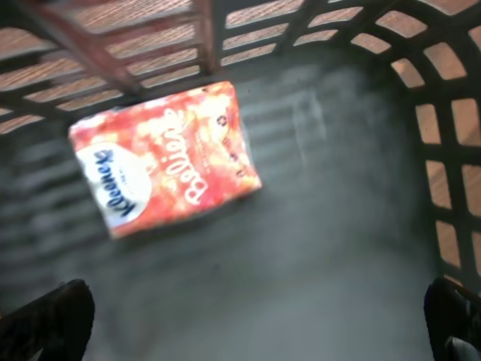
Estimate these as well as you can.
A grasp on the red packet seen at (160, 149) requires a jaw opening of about 69mm.
